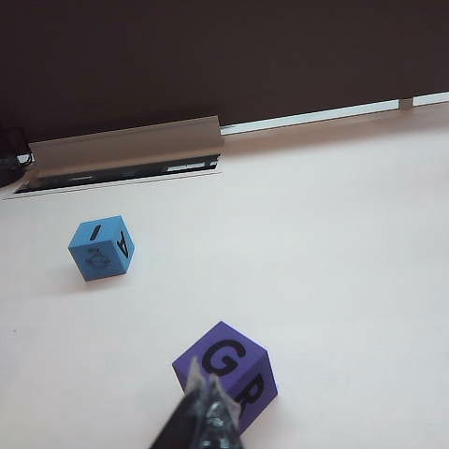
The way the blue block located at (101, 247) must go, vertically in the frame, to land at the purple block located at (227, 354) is down.
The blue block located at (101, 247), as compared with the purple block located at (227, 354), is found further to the left in the image.
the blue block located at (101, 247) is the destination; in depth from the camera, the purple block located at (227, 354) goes farther
